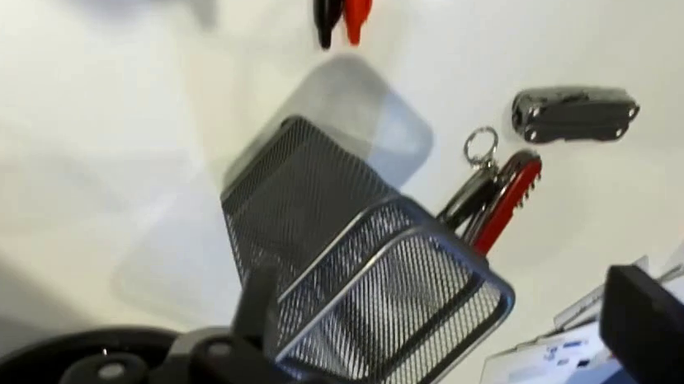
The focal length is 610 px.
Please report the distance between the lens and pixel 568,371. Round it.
The camera is 65 cm from pixel 568,371.
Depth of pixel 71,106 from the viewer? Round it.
29 cm, roughly.
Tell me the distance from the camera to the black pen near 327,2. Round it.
Its depth is about 31 cm.
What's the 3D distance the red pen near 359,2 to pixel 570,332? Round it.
About 44 cm apart.
